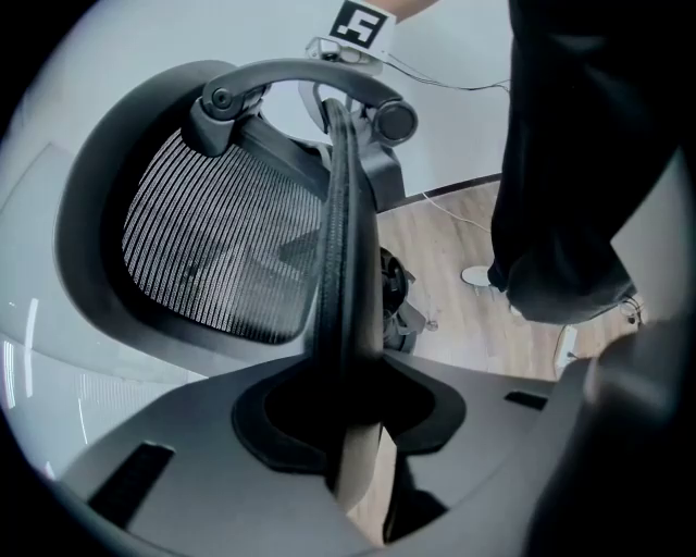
Compute the depth of the point at (477, 242) in camera coordinates. [millimeters]
Answer:
approximately 910mm
Has the point at (397, 211) got more than 2000mm of space between it and the camera? Yes or no?
Answer:
no
What distance is the point at (480, 298) from the camera at in millimeters?
Answer:
approximately 818mm
What's the distance to the point at (433, 270) from the camera position in millimeters?
Answer:
approximately 1013mm
What's the distance to the point at (418, 239) from the camera position in millimeters?
Answer:
approximately 1127mm
